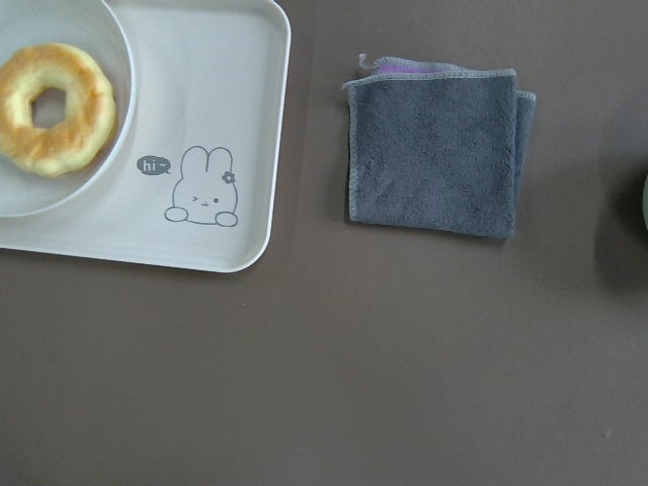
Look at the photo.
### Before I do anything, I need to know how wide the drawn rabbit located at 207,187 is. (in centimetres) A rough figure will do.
About 5 cm, judging by the image.

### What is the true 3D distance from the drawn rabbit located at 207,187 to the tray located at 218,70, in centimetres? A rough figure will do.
They're about 10 cm apart.

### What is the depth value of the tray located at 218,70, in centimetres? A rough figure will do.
That's 38 cm.

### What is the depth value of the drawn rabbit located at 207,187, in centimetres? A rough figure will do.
Maybe 37 cm.

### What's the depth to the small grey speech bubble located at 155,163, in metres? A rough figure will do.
Roughly 0.38 m from the viewpoint.

